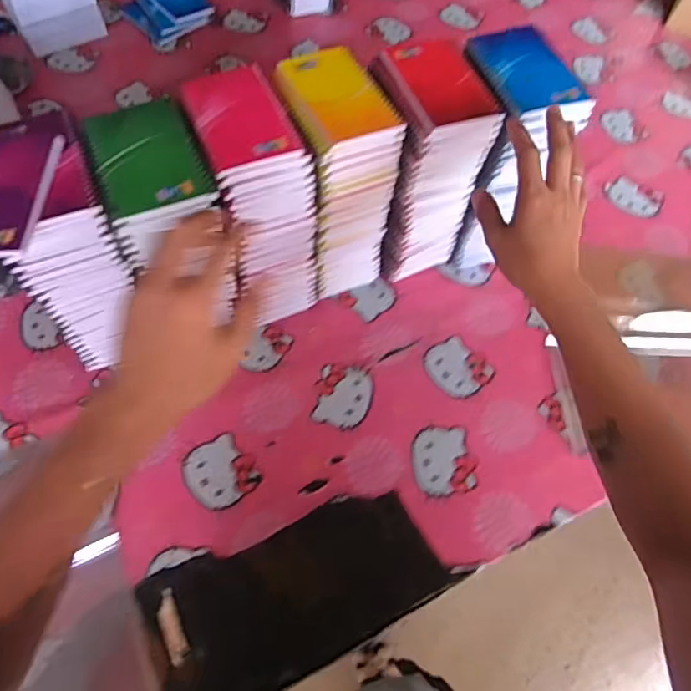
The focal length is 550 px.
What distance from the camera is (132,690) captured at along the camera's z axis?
512mm

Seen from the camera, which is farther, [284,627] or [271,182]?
[284,627]

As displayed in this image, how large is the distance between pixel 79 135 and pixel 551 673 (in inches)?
59.88

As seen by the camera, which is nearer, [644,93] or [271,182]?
[271,182]

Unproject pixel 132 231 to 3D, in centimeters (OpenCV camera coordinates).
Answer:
(-18.1, -9.7, 45.7)

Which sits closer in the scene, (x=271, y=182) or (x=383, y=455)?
(x=271, y=182)

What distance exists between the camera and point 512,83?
567mm

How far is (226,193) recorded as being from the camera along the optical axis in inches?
19.42

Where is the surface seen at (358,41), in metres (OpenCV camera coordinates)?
(0.024, -0.580, 1.036)

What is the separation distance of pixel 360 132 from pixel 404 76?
8.7 centimetres

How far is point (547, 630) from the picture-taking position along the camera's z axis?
1.389 metres

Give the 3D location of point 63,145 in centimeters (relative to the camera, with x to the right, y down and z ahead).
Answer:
(-25.3, -17.9, 47.9)

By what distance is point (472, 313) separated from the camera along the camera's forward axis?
0.758 m

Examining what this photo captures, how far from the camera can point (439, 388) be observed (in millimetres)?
694

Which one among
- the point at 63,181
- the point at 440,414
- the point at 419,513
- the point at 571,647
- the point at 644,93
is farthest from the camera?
the point at 571,647

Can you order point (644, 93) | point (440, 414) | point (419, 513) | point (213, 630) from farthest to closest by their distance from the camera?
point (644, 93), point (440, 414), point (419, 513), point (213, 630)

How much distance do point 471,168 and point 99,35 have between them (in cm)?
77.5

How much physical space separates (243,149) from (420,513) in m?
0.425

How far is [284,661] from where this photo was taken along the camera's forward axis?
0.548 meters

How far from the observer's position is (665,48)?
1.094 metres

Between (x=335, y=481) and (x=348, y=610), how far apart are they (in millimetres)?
132

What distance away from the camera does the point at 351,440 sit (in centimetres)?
65.1

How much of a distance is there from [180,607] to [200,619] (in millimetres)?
23
